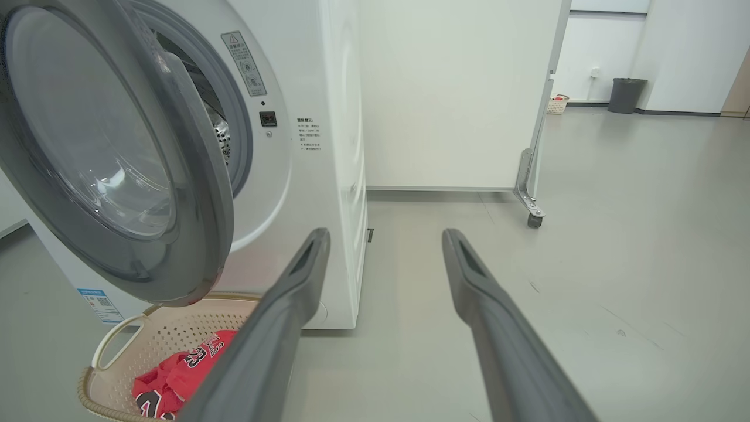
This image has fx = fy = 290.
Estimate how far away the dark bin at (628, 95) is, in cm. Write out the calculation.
Physical span ~ 23.2 cm
Endpoints: (611, 92), (639, 98)
Apparent span = sqrt((639 - 611)**2 + (98 - 92)**2) = 29 px
Distance from the camera = focal length * physical span / apparent span = 290 * 23.2 / 29 = 232.0 cm
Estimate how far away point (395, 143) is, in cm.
101.5
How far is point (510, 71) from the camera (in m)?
0.874
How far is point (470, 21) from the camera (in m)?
0.813
